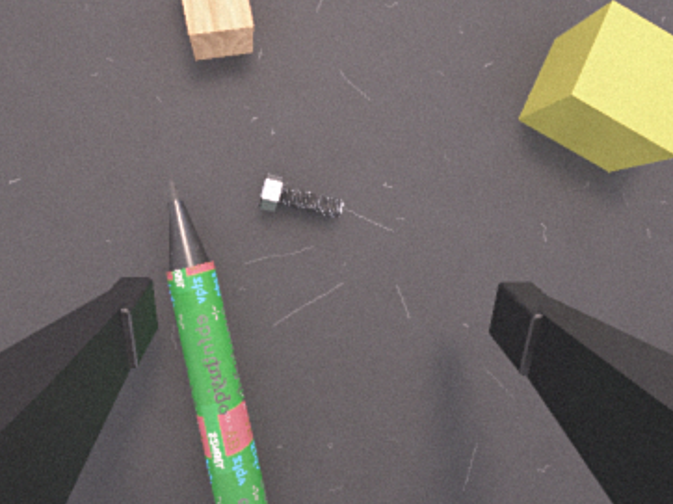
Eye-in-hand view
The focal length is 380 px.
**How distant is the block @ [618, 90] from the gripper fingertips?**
0.141 metres

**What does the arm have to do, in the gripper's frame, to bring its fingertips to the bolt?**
left 0.008 metres; up 0.026 metres; forward 0.035 metres

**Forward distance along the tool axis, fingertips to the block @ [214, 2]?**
0.053 metres

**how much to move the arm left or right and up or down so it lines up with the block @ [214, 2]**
left 0.040 metres; up 0.097 metres

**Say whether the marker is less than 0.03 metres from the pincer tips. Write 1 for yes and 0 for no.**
0

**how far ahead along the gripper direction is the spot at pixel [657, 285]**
0.048 metres

